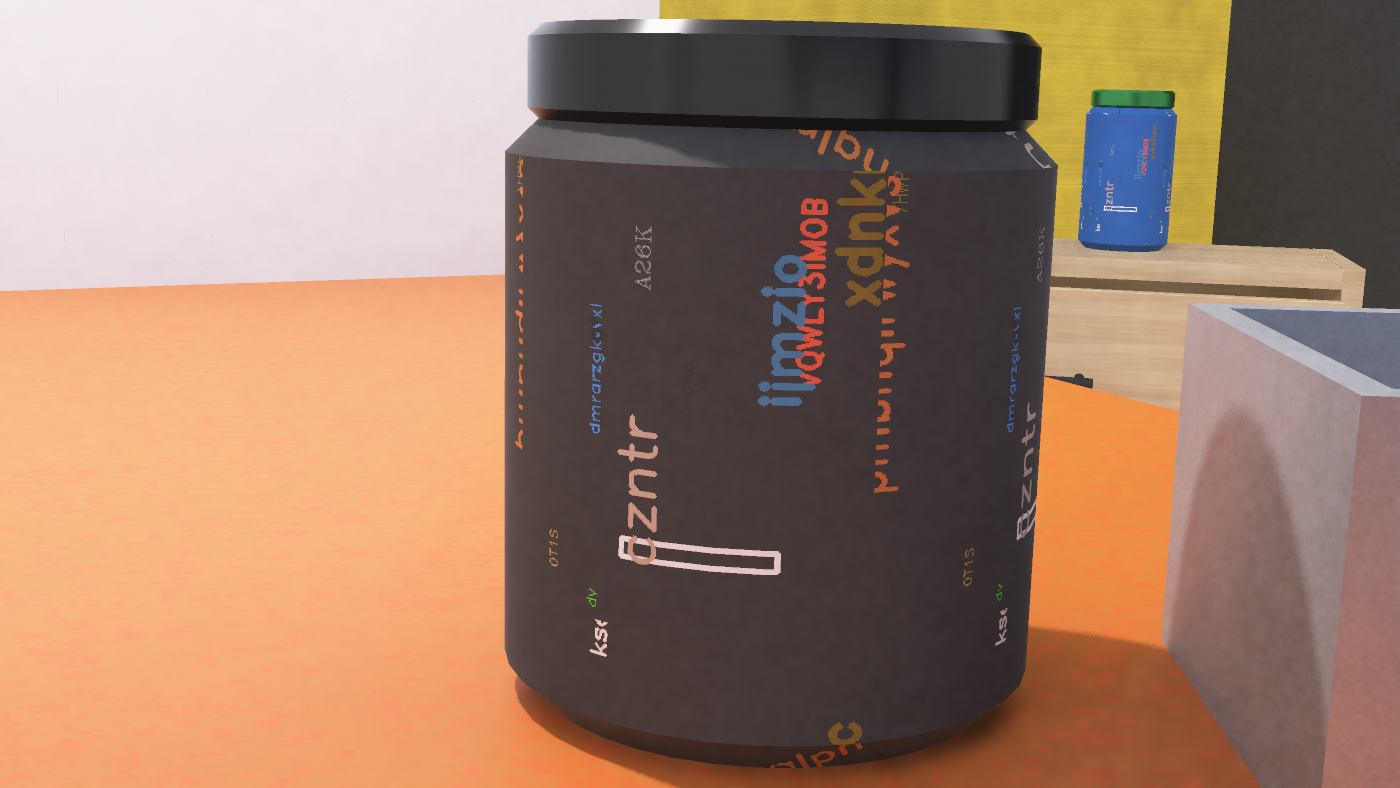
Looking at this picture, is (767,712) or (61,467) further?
(61,467)

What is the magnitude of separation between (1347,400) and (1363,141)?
239.3 centimetres

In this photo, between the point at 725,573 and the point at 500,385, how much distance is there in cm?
32.1

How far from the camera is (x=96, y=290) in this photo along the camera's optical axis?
756 mm

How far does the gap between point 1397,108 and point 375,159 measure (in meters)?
1.985

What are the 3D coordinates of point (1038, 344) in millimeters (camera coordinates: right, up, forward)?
(52, 8, 250)

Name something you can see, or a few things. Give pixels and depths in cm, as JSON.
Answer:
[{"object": "jar", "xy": [774, 382], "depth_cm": 22.5}]

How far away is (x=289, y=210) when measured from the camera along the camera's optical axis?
800mm

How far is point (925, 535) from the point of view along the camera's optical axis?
0.770 feet

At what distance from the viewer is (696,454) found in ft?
0.751

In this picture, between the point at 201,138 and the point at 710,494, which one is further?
the point at 201,138

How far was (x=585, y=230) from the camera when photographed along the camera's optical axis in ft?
0.761

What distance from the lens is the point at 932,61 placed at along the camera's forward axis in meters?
0.225

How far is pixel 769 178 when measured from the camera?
220 millimetres

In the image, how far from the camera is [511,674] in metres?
0.278

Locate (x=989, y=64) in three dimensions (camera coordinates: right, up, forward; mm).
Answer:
(42, 47, 232)

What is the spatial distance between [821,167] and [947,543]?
0.194 ft
